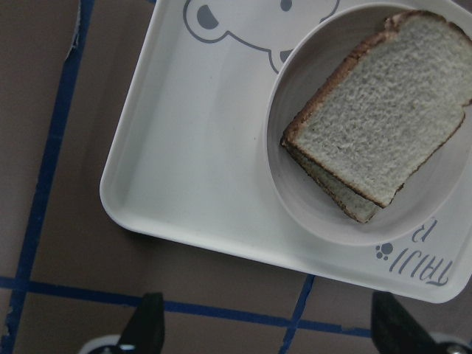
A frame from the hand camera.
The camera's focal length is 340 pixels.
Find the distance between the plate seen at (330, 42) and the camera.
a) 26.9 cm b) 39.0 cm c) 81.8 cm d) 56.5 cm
a
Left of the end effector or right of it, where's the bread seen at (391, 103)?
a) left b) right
b
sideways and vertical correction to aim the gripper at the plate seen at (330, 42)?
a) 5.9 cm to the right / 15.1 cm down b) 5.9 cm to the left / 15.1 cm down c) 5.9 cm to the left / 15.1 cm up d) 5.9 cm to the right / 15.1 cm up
d
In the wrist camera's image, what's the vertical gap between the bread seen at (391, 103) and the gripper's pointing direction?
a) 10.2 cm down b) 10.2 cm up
b
